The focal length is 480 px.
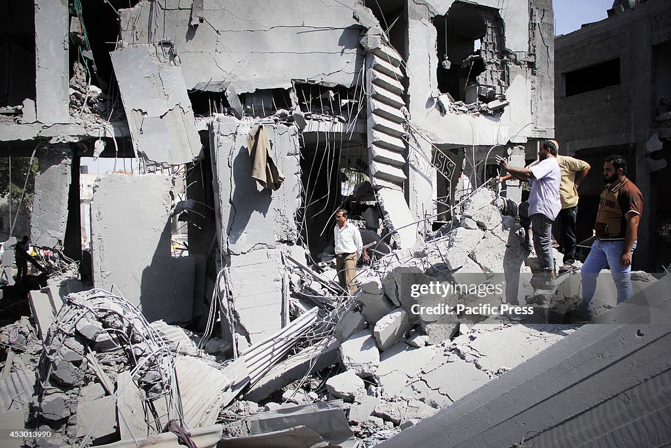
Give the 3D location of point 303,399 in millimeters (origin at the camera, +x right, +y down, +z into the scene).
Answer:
(-360, 1987, 5449)

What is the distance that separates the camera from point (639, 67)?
1370cm

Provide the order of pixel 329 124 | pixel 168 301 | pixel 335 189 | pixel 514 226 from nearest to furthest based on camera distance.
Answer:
1. pixel 514 226
2. pixel 168 301
3. pixel 329 124
4. pixel 335 189

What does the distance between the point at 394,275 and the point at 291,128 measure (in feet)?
11.5

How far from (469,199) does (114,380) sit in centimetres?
399

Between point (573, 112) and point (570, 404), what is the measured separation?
15.2m

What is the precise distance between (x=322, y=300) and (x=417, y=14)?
677 cm

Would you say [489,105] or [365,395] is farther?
[489,105]

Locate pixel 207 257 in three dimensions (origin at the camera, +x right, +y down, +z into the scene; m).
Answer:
(-2.29, 0.60, 8.62)

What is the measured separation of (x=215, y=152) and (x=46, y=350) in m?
3.56

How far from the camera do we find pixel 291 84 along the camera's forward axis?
955 centimetres

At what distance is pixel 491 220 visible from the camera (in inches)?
193

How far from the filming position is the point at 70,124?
8664mm

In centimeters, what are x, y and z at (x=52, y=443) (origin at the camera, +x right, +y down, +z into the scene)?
(-251, 195, 428)

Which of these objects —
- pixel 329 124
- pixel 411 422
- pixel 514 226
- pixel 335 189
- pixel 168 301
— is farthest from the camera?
pixel 335 189

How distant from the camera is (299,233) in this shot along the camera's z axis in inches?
317

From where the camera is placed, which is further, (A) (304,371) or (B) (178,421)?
(A) (304,371)

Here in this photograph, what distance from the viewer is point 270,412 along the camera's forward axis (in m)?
4.81

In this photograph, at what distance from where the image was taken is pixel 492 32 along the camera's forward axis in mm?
11312

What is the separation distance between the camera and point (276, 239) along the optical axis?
7.32 meters

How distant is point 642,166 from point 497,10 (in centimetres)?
644

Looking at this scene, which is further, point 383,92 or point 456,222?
point 383,92

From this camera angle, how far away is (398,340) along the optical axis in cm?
505
